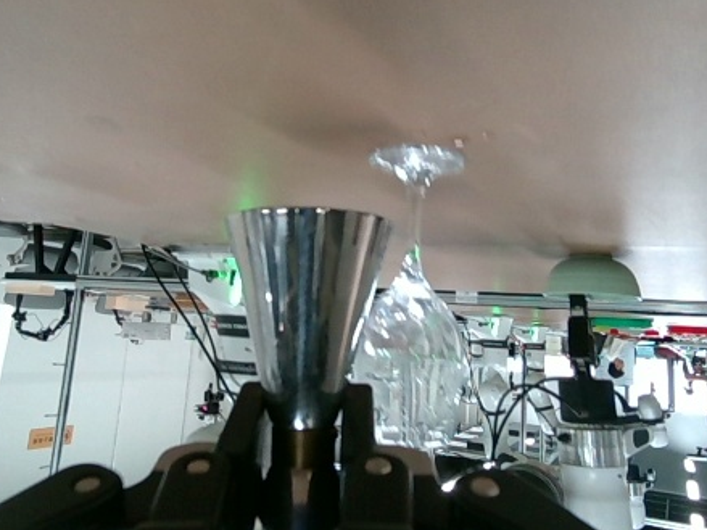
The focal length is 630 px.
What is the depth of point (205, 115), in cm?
39.4
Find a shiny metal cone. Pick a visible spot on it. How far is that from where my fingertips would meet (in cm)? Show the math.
Where the fingertips would meet: at (304, 442), depth ≈ 16.4 cm
Shiny metal cone: at (308, 260), depth ≈ 13.2 cm
Ahead = object depth − fingertip depth = 13.2 − 16.4 = -3.2 cm
Right of the fingertips ≈ 0.3 cm
Down from the fingertips ≈ -5.1 cm
Total distance = √(ahead² + right² + down²) = √((-3.2)² + 0.3² + (-5.1)²) = 6.0 cm
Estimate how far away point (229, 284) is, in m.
1.073
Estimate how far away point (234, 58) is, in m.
0.307
